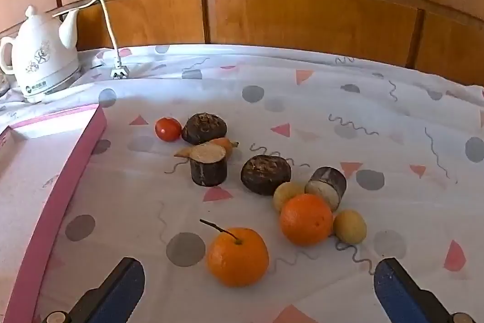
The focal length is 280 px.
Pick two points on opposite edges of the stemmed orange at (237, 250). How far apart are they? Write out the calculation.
Physical size ≈ 4.2 cm
Endpoints: (206, 255), (267, 247)
Apparent size = √((267 − 206)² + (255 − 247)²) = 62 px
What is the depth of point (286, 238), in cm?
21.9
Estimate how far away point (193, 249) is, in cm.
20.8
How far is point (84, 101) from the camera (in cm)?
36.5
